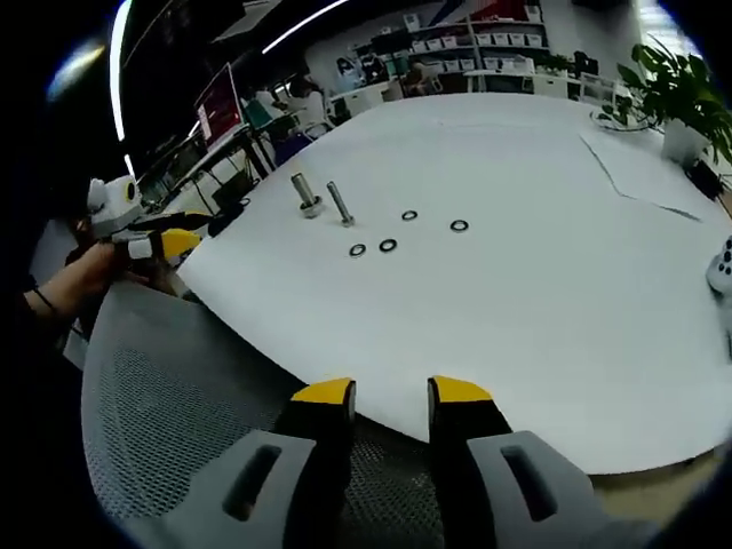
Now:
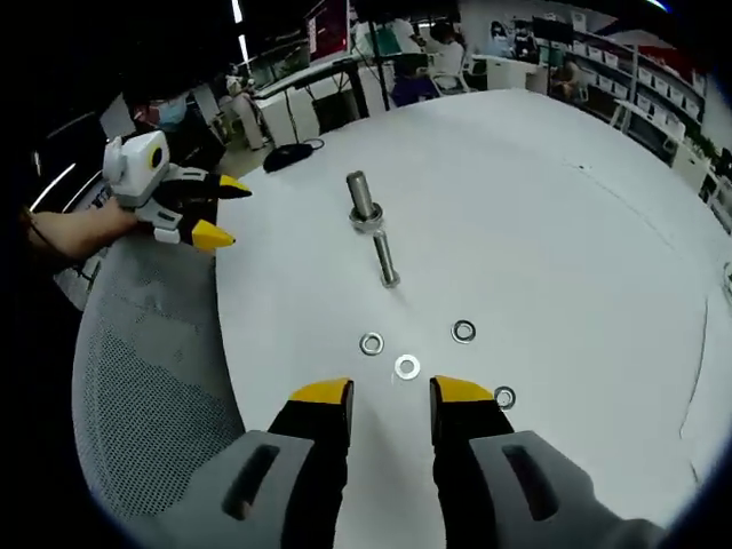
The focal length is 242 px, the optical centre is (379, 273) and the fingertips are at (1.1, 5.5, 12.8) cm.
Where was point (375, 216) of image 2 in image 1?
[318, 201]
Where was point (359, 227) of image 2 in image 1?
[309, 214]
